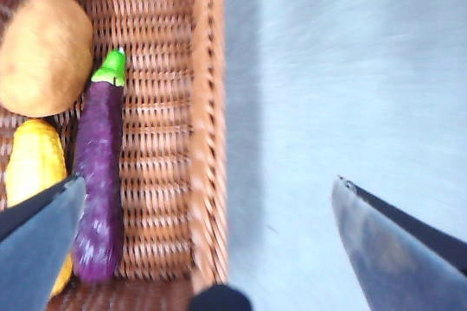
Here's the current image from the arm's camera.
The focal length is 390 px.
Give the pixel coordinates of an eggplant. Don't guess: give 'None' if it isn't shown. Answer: (101, 170)
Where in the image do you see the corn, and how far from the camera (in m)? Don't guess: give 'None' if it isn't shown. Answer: (34, 163), 0.273 m
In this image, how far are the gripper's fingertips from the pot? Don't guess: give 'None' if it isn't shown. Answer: None
